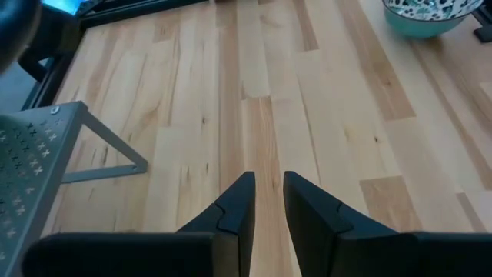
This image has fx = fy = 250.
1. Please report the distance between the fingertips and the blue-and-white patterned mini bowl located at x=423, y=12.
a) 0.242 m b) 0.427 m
b
